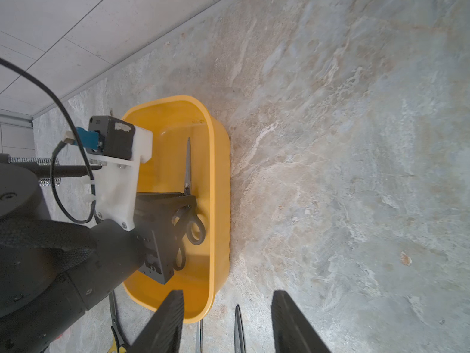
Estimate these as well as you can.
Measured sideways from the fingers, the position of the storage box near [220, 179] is 0.9 cm left.
